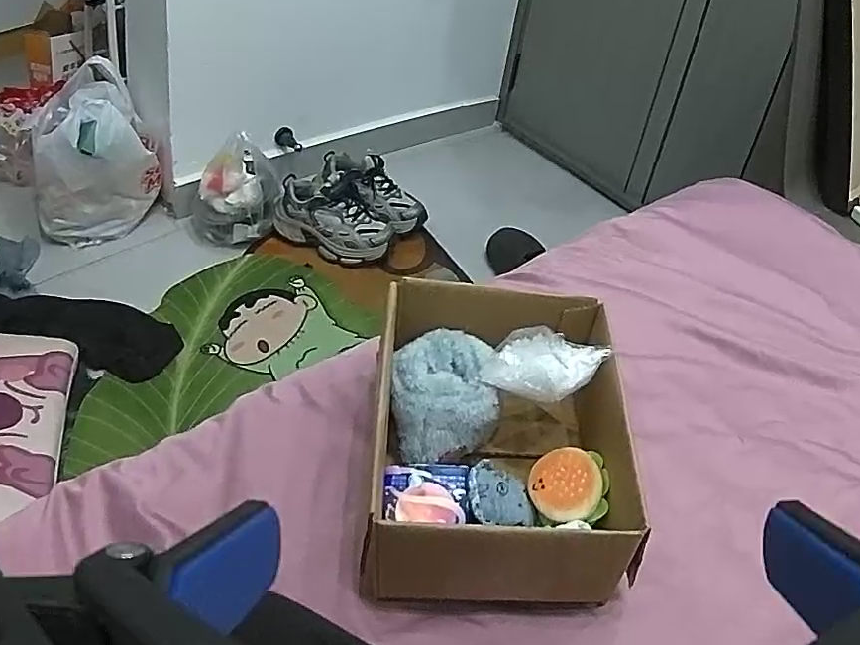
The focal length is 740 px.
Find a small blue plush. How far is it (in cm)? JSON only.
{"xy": [499, 494], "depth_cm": 44.5}
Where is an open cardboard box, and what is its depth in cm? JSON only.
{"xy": [504, 569], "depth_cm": 38.8}
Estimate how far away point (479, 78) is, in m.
1.749
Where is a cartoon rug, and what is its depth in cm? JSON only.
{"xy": [237, 346], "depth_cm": 112.4}
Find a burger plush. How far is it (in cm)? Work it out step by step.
Pixel: (569, 484)
Edges: (526, 485), (607, 489)
Apparent span = √((607 − 526)² + (489 − 485)²) = 81 px
Actual span ≈ 5.2 cm
Depth = focal length × actual span / apparent span = 740 × 5.2 / 81 = 47.5 cm
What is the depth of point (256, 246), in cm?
131.1
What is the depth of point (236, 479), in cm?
44.6
